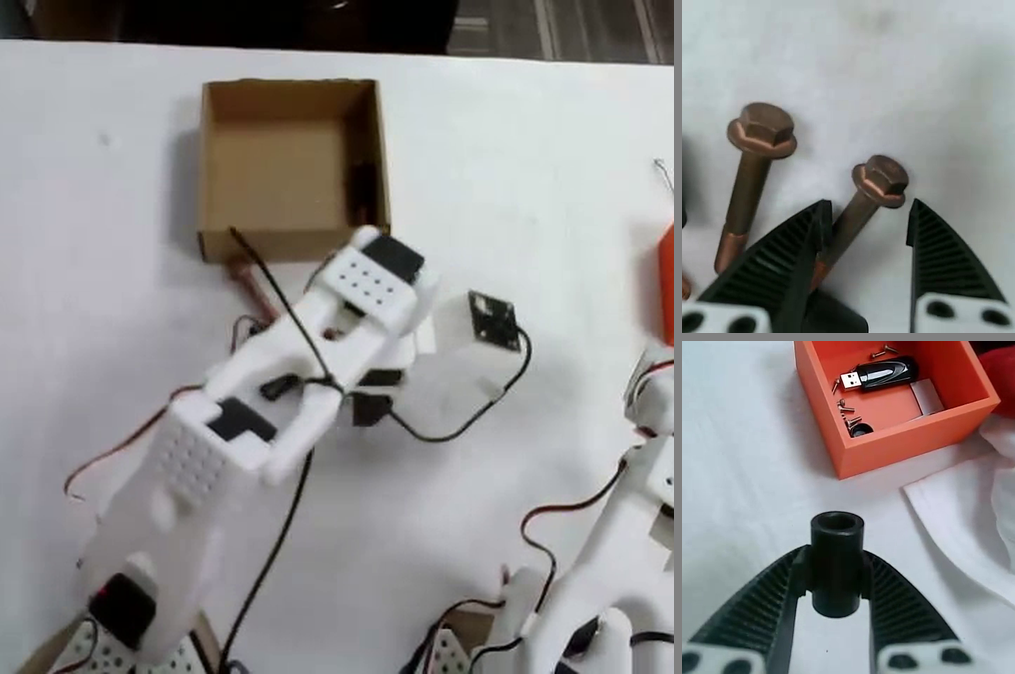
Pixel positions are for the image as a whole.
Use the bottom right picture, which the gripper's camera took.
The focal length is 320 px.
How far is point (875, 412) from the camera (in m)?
0.24
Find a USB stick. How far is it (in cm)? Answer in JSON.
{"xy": [879, 373], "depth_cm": 24.1}
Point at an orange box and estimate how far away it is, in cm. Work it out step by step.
Location: (918, 441)
Edge pixels: (813, 412), (978, 358)
Size in the image = √((978 - 813)² + (412 - 358)²) = 174 px
Physical size ≈ 11.4 cm
Distance from the camera = focal length · physical size / size in the image = 320 · 11.4 / 174 = 21.0 cm
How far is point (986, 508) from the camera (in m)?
0.23
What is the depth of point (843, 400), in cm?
24.3
